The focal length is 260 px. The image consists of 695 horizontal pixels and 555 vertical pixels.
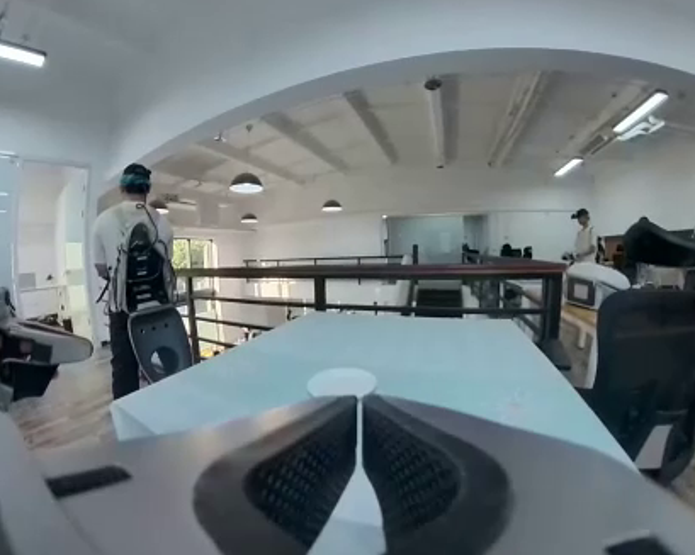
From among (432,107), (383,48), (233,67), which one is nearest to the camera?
(383,48)

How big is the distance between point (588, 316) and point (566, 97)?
3943mm

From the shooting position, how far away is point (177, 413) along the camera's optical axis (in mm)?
452

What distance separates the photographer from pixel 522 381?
0.515m

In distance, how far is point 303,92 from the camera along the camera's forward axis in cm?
141.4

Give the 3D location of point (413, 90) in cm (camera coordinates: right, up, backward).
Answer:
(105.8, 305.6, -353.4)

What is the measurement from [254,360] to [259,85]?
1745 mm

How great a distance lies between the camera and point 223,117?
163.7 cm

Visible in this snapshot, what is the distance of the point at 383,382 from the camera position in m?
0.591

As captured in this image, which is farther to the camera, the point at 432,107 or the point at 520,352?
the point at 432,107

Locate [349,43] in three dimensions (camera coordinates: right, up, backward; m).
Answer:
(-0.006, 1.397, -1.201)

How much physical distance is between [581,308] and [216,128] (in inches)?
110.25

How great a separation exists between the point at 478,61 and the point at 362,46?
66.2cm

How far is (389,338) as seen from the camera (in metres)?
0.908

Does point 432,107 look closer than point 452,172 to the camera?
Yes

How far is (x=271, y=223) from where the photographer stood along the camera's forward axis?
648.4cm

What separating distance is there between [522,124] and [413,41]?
394.9cm

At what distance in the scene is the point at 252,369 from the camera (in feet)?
2.224

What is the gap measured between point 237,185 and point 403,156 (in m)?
3.888

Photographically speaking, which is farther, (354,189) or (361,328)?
(354,189)

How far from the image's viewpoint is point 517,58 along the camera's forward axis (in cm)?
93.9

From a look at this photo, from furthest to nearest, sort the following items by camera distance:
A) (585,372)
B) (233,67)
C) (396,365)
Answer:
(233,67) → (585,372) → (396,365)

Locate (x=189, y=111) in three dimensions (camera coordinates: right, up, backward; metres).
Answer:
(-1.355, 1.393, -1.754)
